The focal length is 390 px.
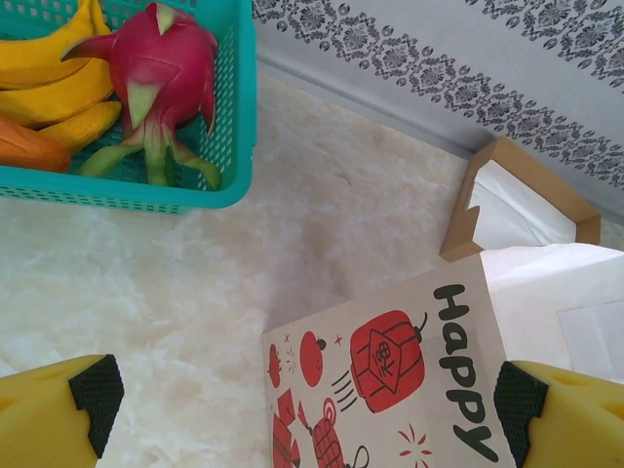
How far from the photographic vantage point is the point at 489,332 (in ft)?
0.471

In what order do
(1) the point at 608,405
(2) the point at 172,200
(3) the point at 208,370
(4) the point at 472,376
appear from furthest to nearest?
(3) the point at 208,370
(2) the point at 172,200
(4) the point at 472,376
(1) the point at 608,405

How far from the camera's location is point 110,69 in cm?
34.6

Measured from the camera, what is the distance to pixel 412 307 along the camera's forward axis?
184 mm

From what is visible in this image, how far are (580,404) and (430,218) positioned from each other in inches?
18.44

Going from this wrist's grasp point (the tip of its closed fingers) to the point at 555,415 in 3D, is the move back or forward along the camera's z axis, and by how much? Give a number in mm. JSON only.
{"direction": "back", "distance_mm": 19}

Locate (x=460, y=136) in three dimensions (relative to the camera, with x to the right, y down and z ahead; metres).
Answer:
(0.247, -0.160, 0.608)

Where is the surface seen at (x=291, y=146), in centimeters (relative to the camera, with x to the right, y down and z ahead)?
(-1.8, -11.1, 47.2)

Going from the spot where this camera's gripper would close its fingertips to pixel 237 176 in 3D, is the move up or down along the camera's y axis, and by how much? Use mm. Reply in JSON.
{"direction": "up", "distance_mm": 82}

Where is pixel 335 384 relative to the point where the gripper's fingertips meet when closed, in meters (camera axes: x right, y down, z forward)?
(0.018, 0.058, 0.147)

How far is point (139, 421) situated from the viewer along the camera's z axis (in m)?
0.311

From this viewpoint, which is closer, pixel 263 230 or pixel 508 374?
pixel 508 374

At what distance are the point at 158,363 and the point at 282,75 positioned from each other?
0.390 m

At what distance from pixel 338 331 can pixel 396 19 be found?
0.395m

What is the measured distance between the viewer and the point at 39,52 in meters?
0.322

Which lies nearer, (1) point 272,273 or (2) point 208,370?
(2) point 208,370

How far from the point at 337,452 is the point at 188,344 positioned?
0.571ft

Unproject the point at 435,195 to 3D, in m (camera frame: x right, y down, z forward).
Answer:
(0.183, -0.059, 0.540)

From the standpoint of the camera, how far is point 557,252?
0.188 metres

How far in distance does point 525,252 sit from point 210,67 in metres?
0.320

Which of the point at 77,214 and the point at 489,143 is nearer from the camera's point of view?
the point at 77,214

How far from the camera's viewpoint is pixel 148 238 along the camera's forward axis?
0.367 meters

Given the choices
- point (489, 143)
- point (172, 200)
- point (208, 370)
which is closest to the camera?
point (172, 200)

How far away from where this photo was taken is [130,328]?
1.094 ft

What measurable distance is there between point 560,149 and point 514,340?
1.643ft

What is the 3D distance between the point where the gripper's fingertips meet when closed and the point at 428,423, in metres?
0.108

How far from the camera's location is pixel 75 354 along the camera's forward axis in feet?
1.020
